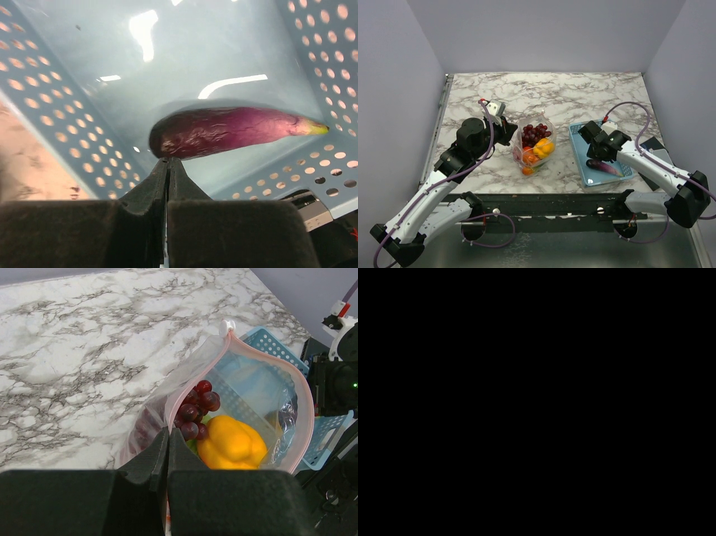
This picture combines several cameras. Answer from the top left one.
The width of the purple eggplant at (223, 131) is 1.6 inches.
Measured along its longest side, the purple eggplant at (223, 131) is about 6.0 inches.
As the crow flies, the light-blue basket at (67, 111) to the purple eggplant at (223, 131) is 5.4 inches.
